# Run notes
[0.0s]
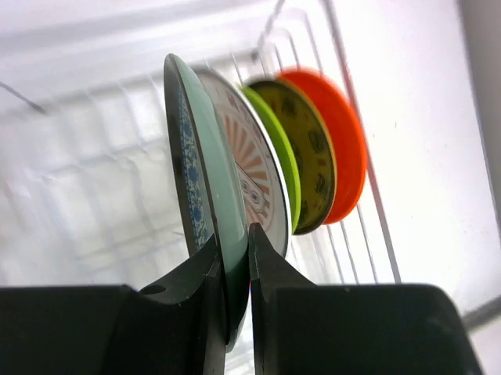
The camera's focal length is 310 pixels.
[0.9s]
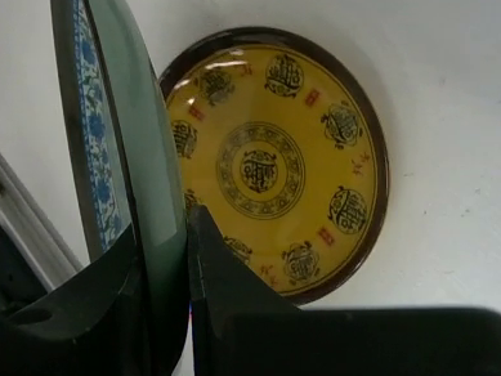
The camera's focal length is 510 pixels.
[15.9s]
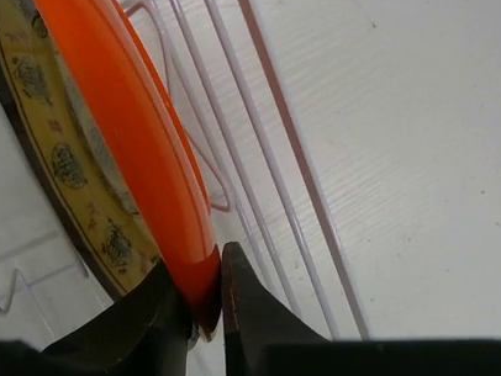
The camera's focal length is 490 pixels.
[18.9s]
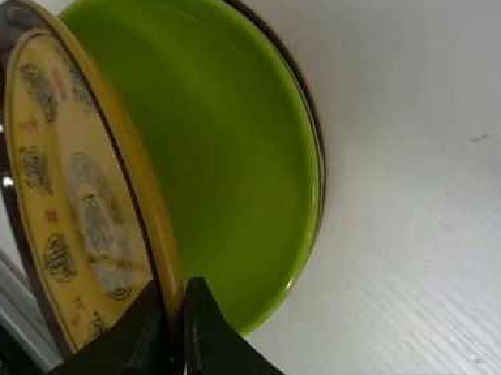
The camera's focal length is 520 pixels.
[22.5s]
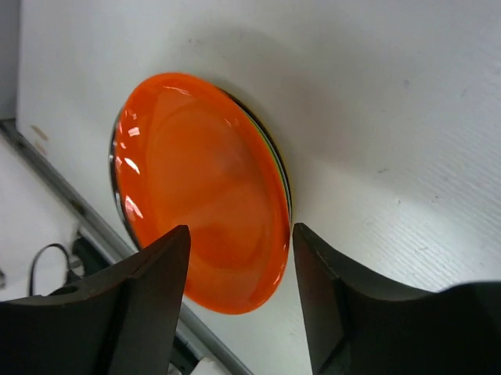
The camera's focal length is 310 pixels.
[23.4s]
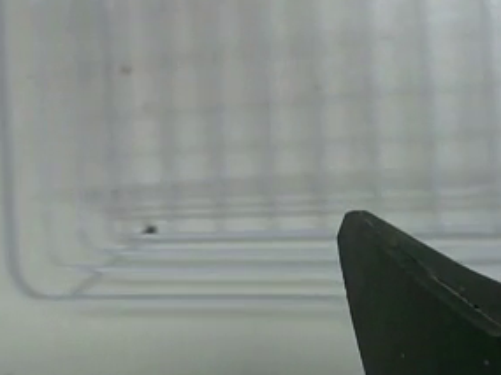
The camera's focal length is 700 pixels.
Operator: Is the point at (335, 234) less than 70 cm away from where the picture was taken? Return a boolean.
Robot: True
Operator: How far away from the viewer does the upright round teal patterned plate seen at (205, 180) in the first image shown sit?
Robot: 11.4 cm
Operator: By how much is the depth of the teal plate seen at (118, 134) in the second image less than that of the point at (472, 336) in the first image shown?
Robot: 36.3 cm
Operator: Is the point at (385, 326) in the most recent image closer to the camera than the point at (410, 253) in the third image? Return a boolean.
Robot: True
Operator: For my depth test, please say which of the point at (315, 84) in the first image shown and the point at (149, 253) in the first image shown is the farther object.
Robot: The point at (149, 253) in the first image shown
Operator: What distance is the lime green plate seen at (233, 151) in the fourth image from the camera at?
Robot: 19.5 cm
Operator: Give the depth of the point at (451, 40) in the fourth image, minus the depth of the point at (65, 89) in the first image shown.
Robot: -13.2 cm
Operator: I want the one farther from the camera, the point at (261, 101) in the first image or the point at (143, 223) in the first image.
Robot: The point at (143, 223) in the first image
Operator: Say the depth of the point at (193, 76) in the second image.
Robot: 28.6 cm
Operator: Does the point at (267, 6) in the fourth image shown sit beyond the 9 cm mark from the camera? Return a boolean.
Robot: True
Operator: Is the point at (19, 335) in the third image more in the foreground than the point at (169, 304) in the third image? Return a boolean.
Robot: False
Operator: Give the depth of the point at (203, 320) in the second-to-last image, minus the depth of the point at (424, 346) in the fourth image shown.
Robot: 8.3 cm
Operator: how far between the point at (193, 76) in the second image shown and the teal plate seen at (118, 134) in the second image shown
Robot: 18.2 cm
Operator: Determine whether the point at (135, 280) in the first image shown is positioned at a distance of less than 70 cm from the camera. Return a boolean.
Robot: True
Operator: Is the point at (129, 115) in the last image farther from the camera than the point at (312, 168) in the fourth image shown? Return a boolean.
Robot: True
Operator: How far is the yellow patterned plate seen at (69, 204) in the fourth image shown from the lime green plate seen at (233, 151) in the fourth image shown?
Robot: 7.0 cm
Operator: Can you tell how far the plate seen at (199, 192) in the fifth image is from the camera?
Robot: 21.2 cm
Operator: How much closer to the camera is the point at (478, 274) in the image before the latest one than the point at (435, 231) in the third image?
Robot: 15.6 cm
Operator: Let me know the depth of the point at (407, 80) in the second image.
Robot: 24.2 cm
